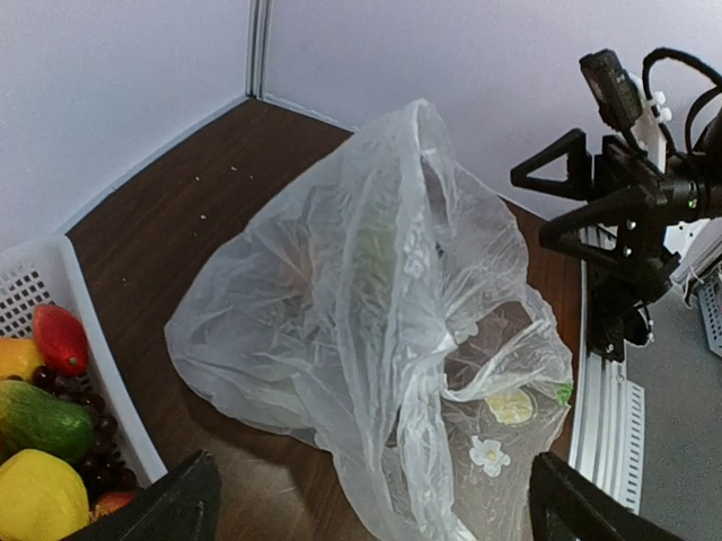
**Does the white lattice plastic basket @ (41,271) lie closer than 73 centimetres to the tips of the claw?
a. No
b. Yes**
b

**Which direction along the image's vertical axis must the gripper shift to point at the bag @ (369,326)?
a. up
b. down**
a

**Tell me the sideways offset of the bag @ (369,326) relative to the end effector.**
Left 0.2 centimetres.

**Tell me the distance from the camera to the bag @ (369,326).
a. 26.9 centimetres
b. 6.9 centimetres
c. 13.6 centimetres**
c

